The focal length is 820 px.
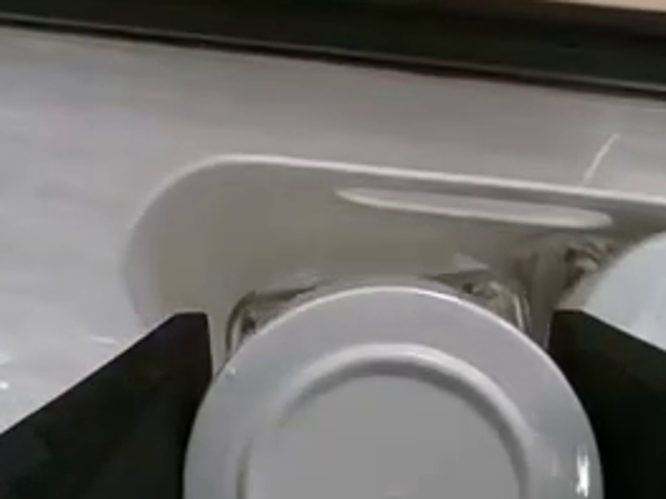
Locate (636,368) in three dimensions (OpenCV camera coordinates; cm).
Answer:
(3.2, 1.2, 8.7)

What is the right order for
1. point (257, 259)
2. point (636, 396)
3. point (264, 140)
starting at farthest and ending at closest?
point (264, 140)
point (257, 259)
point (636, 396)

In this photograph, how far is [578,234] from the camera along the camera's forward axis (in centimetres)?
21.6

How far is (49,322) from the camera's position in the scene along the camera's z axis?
0.250 m

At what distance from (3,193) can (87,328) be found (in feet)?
0.165

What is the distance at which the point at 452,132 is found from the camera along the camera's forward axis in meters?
0.243

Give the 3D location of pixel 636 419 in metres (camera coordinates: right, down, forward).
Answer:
(0.030, 0.017, 0.084)

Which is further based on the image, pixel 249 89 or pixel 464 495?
pixel 249 89

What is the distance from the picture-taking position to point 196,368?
3.68 inches

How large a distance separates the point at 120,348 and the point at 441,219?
10.4cm

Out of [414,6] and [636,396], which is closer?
[636,396]

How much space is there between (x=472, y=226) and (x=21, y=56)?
151 millimetres

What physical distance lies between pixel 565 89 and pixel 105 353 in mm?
158

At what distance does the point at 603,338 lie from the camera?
9.6cm

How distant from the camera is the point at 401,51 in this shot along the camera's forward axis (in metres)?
0.239

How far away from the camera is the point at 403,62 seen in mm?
241

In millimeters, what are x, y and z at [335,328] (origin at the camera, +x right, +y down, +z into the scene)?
(0, 9, 93)

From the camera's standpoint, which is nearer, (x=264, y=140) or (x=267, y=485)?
(x=267, y=485)

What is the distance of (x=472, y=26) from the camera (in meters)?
0.237

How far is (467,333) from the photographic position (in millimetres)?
94

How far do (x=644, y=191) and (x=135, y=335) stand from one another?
0.155m

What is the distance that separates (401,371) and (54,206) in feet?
0.611

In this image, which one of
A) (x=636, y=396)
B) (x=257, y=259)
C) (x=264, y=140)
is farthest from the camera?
(x=264, y=140)
